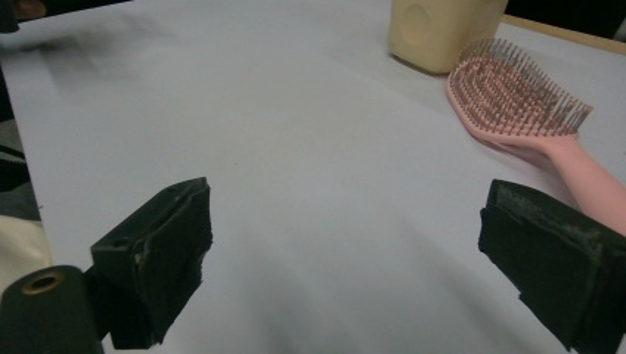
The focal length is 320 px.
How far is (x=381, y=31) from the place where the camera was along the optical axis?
0.386 metres

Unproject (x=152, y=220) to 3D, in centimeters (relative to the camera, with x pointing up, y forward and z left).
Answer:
(-0.9, 6.7, 3.3)

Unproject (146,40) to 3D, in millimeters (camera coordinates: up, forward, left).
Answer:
(166, 389, 202)

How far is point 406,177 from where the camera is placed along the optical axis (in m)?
0.210

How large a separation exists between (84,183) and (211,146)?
87 millimetres

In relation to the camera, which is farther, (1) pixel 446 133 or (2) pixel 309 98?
(2) pixel 309 98

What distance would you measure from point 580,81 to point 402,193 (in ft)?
0.763

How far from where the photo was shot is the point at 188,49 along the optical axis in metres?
0.365

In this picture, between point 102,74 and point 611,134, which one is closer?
point 611,134

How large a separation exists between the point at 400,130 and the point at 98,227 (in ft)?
0.701

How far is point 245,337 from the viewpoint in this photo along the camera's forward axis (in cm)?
14.3

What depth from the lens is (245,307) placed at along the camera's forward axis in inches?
5.99

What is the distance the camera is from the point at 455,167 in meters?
0.216

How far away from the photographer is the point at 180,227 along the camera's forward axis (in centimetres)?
7.3

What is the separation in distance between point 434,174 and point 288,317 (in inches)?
5.09

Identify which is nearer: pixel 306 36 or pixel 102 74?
pixel 102 74

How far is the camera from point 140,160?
0.758ft
